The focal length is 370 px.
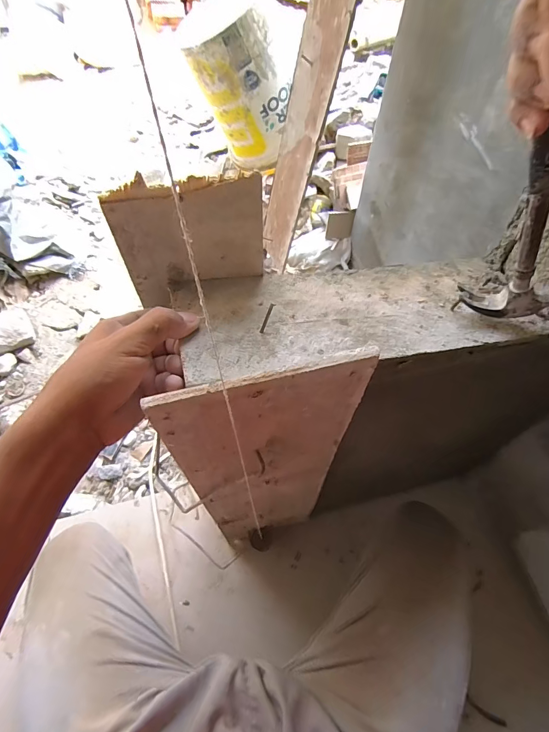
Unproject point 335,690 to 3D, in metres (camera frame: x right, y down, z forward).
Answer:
(0.071, 0.378, 0.430)

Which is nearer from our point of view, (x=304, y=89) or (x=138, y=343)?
(x=138, y=343)

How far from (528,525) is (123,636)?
28.85 inches

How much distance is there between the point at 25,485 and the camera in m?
0.233

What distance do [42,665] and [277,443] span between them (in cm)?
41.2

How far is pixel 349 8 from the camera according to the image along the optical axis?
0.639 meters

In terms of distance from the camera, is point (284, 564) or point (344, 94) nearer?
point (284, 564)

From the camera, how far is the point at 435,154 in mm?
705

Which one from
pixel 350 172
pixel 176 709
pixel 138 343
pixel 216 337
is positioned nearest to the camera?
pixel 138 343

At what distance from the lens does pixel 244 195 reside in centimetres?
28.2

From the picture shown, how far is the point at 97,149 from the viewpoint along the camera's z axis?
1.735 metres

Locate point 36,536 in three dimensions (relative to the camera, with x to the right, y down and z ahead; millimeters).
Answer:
(-163, 117, 252)

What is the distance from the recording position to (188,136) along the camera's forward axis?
1812 mm

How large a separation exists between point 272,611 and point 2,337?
96.9 centimetres

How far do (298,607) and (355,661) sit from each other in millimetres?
325

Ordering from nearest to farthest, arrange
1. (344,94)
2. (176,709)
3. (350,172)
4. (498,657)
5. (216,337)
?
(216,337) → (176,709) → (498,657) → (350,172) → (344,94)

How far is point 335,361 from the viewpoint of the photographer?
264 millimetres

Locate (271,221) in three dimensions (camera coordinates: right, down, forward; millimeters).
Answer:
(-8, -442, 1130)

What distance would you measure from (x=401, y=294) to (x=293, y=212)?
28.12 inches

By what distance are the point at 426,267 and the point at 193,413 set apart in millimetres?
292

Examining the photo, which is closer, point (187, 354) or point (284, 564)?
point (187, 354)

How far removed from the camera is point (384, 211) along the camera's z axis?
0.942 meters

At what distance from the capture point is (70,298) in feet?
3.739
